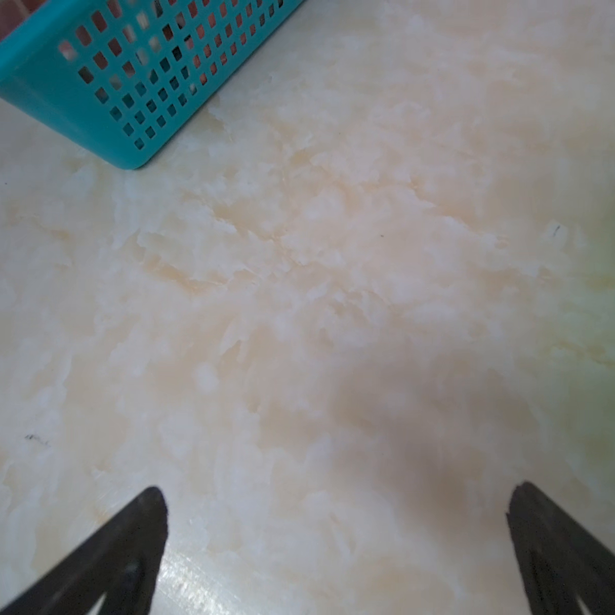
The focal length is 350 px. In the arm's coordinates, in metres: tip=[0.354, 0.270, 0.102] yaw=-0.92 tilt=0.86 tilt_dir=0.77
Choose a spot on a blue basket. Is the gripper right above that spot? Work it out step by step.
Blue basket: pixel (111, 69)
Going straight down, the gripper lands at: (355, 481)
Error right in the image ≈ -0.123 m
Error up in the image ≈ 0.198 m
Image right, in the arm's axes = (cos(yaw), sin(yaw)) = (cos(-0.92), sin(-0.92)) = (0.606, -0.796)
Image up, in the arm's axes = (-sin(yaw), cos(yaw)) = (0.796, 0.606)
Move = error right × image right + error up × image up = -0.123 × (0.606, -0.796) + 0.198 × (0.796, 0.606) = (0.083, 0.218) m
Goal = tip + move = (0.354, 0.270) + (0.083, 0.218) = (0.437, 0.488) m
Length of the move = √(0.083² + 0.218²) = 0.233 m
Lined up (within 0.02 m)? 0.233 ≥ 0.02, so no
